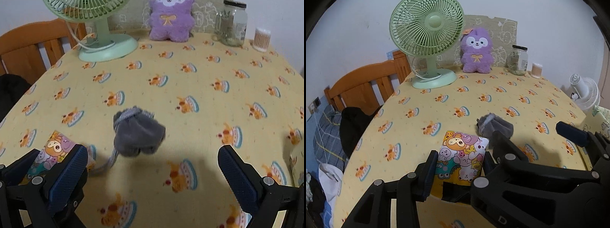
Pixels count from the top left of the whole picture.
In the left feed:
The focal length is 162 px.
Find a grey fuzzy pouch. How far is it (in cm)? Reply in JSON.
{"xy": [138, 133], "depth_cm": 16.6}
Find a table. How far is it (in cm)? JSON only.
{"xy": [206, 68], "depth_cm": 32.8}
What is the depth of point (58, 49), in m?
0.606
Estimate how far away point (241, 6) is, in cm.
34.7
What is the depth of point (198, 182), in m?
0.149
